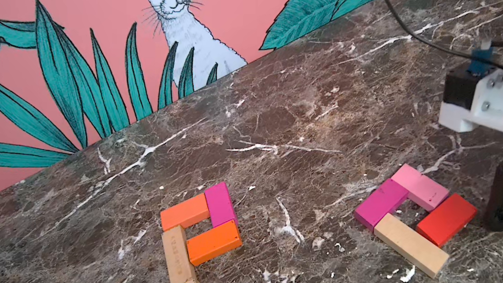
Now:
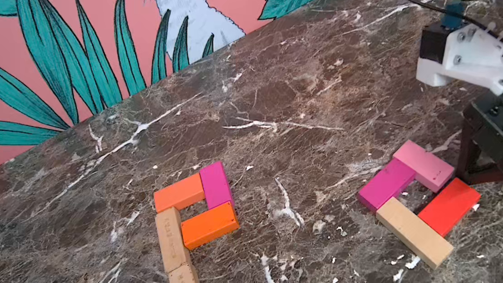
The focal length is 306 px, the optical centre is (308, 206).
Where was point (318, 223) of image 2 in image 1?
[317, 240]
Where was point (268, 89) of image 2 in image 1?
[269, 114]
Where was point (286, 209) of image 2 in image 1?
[286, 227]
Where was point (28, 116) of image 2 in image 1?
[40, 140]
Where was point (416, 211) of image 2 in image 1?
[412, 226]
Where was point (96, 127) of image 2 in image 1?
[104, 150]
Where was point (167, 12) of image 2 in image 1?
[175, 43]
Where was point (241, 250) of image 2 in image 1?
[244, 266]
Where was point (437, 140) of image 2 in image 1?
[428, 161]
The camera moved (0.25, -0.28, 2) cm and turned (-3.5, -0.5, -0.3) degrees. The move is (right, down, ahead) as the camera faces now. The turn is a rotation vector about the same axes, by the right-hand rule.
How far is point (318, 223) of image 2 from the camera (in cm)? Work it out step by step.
In image 1: (317, 240)
Lens distortion: small
With the camera's turn undone = (317, 240) rotated by (3.5, 0.5, 0.3) degrees = (319, 221)
Shift in y = 221 − 223 = -2 px, too small to triangulate
Estimated depth ≈ 33.5 cm
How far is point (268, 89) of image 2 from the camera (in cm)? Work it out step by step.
In image 1: (269, 114)
Lens distortion: small, but non-square pixels can throw off triangulation
Estimated depth ≈ 45.7 cm
